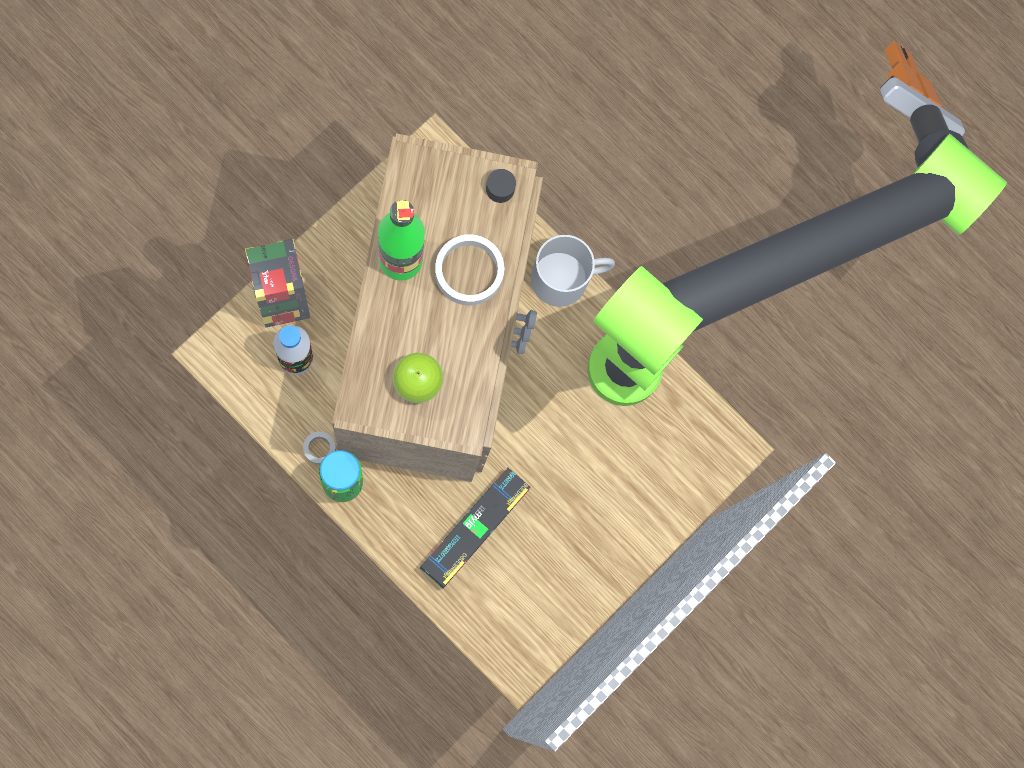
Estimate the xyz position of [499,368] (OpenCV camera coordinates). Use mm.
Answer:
(-17, -21, 2295)

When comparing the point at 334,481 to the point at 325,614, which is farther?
the point at 325,614

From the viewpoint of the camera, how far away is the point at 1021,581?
3.339 metres

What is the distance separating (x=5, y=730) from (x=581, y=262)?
145.8 cm

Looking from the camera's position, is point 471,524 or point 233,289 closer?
point 471,524

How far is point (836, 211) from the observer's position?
2.009 m

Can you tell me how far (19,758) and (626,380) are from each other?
4.766ft

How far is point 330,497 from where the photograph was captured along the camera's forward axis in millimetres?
2490

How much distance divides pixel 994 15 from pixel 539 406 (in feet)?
5.310

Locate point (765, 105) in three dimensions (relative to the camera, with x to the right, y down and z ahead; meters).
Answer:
(0.525, -0.577, 3.485)

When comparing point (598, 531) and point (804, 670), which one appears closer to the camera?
point (598, 531)

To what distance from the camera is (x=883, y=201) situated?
6.627 feet

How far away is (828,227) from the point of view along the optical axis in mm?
1986

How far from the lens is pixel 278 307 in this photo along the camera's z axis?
2.444 m

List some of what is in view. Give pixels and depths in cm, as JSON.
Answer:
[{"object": "bottle", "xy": [401, 242], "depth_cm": 213.7}, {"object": "mug", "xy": [565, 270], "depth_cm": 259.5}]

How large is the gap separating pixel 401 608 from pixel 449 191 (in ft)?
3.812

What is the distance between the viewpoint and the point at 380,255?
2231 millimetres

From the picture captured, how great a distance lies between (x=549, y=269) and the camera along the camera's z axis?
2594 millimetres
